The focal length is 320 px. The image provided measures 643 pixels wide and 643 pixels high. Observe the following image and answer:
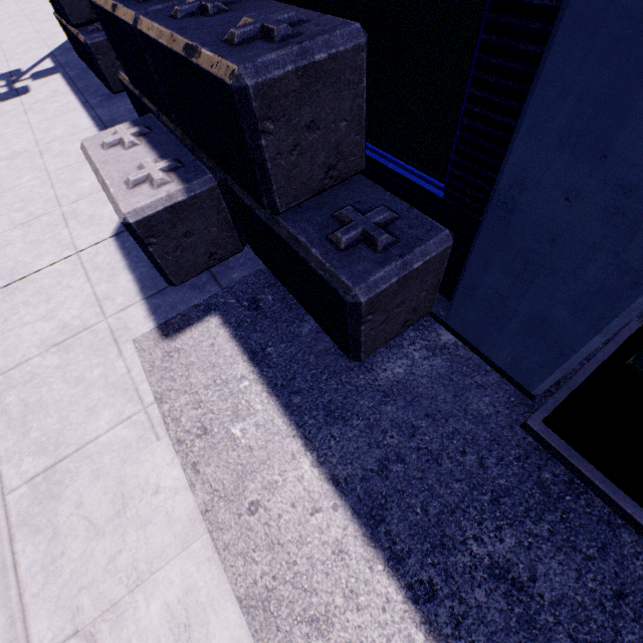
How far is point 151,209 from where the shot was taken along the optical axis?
9.59ft

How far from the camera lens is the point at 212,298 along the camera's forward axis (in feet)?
12.0

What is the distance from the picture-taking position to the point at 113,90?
7.11 meters

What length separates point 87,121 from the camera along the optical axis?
21.4ft

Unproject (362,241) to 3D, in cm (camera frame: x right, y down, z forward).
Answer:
(30, -58, 234)

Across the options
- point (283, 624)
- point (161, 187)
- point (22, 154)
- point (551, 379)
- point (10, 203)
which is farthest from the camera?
point (22, 154)

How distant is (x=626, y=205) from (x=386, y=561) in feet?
8.04

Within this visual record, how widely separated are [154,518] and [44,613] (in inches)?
35.3

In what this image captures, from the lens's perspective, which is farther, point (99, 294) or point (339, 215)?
point (99, 294)

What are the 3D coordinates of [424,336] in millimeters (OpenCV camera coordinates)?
(1000, 142, 3123)

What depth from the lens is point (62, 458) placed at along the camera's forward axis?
2867 mm

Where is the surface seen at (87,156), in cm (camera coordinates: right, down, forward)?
(-263, -186, 361)

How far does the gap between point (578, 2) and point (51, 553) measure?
4517 mm

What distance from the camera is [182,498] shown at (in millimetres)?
2615

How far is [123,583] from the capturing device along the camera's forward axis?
2.34 meters

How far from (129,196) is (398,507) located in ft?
11.5

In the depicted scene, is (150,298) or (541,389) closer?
(541,389)

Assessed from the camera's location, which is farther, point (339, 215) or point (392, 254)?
point (339, 215)

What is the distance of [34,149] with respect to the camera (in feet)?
19.8

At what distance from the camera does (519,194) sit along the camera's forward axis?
1821 mm

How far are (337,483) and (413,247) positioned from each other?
186cm

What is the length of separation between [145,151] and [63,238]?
1.95 metres

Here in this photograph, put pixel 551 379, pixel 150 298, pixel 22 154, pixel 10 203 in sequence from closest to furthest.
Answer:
pixel 551 379 → pixel 150 298 → pixel 10 203 → pixel 22 154
